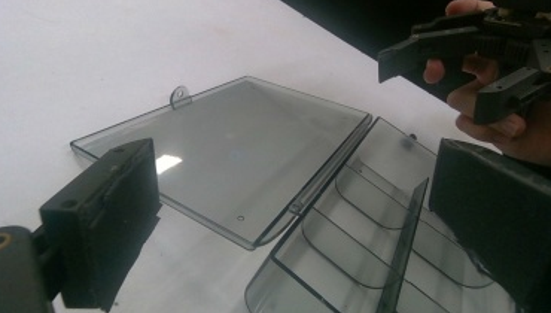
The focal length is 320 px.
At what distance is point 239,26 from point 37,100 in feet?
0.915

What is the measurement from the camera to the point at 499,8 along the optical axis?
25.3cm

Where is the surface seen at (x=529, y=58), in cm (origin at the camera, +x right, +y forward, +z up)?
(17.1, 22.3, 6.6)

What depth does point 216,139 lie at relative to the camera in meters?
0.237

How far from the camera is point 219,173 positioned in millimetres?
212

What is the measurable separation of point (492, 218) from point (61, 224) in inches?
3.75

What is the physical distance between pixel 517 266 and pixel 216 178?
0.163m

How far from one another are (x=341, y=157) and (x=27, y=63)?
223 mm

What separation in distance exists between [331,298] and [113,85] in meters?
0.207

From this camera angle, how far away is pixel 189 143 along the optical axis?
0.727 feet

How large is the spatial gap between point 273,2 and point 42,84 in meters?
0.446

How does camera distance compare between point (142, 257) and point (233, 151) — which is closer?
point (142, 257)

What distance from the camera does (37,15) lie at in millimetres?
258

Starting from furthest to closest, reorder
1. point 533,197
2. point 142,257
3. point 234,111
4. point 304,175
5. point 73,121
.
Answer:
point 234,111 → point 304,175 → point 73,121 → point 142,257 → point 533,197

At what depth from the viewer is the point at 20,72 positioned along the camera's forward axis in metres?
0.205

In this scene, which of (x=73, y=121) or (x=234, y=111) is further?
(x=234, y=111)

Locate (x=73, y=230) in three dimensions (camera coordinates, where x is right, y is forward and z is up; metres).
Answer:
(-0.040, 0.062, -0.015)

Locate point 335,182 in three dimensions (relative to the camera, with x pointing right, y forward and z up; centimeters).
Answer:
(4.7, 25.6, -2.0)

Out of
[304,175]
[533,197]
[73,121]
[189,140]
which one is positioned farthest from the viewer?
[304,175]

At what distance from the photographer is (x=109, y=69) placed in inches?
9.64

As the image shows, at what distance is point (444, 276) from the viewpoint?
8.96 inches

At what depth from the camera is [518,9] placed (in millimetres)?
238
